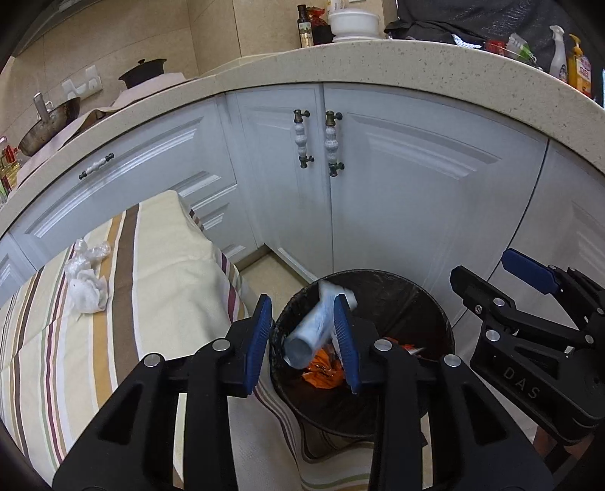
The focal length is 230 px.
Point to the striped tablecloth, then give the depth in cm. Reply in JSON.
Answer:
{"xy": [151, 302], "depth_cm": 17.1}

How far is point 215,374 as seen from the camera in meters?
0.063

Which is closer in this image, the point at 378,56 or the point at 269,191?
the point at 378,56

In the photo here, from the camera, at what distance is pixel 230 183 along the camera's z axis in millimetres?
742

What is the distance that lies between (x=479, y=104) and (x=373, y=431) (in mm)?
382

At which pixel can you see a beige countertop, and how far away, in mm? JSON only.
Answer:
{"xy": [378, 64], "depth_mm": 205}

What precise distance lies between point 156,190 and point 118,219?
0.312 meters

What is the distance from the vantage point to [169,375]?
65 millimetres

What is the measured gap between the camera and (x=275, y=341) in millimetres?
314

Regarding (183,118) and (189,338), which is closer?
(189,338)

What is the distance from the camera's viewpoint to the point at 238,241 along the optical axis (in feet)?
2.941

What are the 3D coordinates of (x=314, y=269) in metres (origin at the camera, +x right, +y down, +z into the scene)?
(0.034, 0.078, 0.736)

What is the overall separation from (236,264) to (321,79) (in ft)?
2.640

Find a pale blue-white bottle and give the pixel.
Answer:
(314, 332)

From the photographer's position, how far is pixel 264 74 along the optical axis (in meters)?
0.364

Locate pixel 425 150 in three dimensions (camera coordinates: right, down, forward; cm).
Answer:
(16.0, -12.3, 26.0)

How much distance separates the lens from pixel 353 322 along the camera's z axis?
93mm

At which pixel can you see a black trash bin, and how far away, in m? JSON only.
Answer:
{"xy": [434, 313], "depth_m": 0.315}

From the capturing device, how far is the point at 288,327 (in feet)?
1.145

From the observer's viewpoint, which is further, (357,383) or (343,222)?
(343,222)

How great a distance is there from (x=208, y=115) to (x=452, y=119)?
0.623 m
